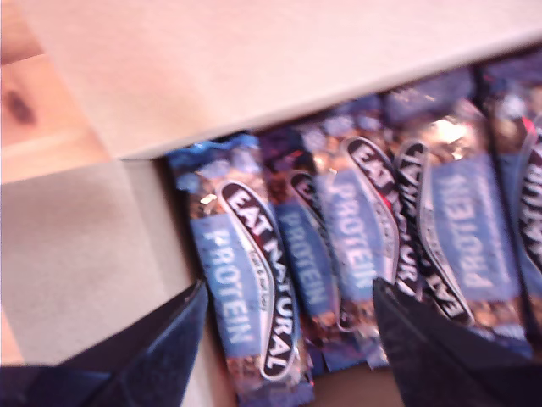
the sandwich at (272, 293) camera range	sandwich not visible
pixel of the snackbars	(339, 246)
